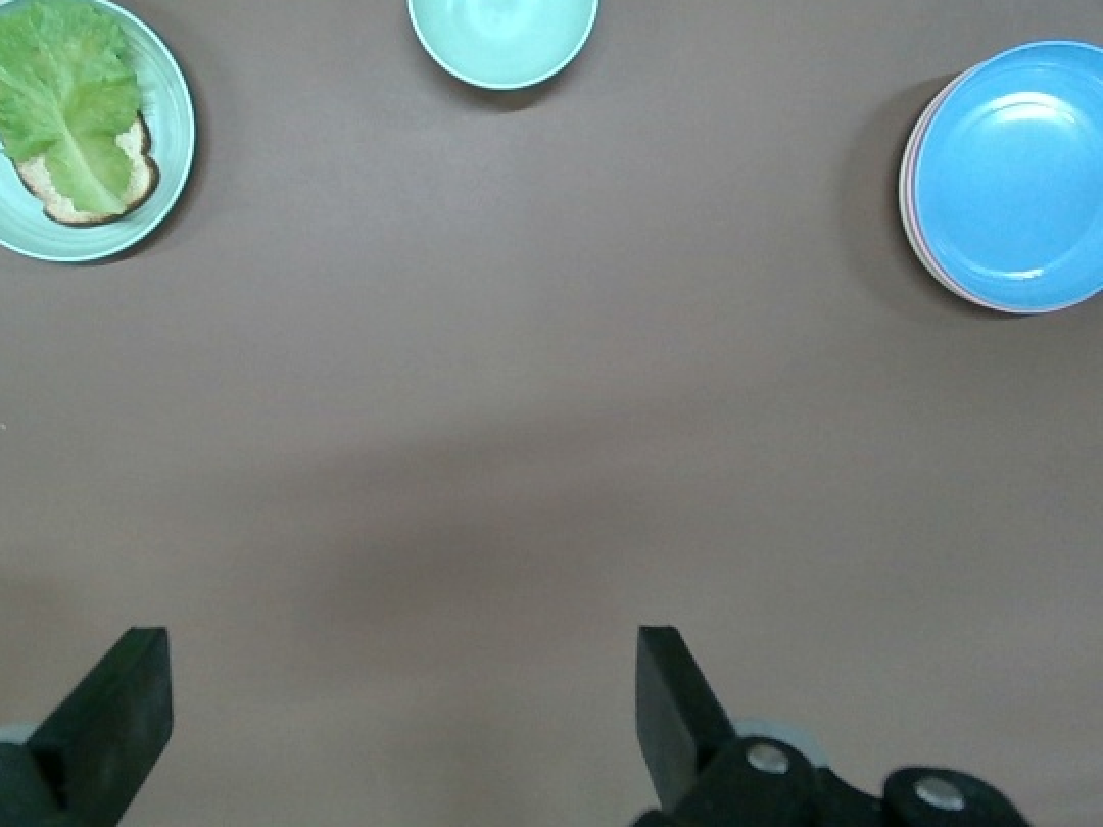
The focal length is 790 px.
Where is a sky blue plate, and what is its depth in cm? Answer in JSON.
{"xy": [1010, 158], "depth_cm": 60.0}
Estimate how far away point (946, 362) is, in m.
0.632
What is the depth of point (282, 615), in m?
0.649
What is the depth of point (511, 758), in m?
0.664
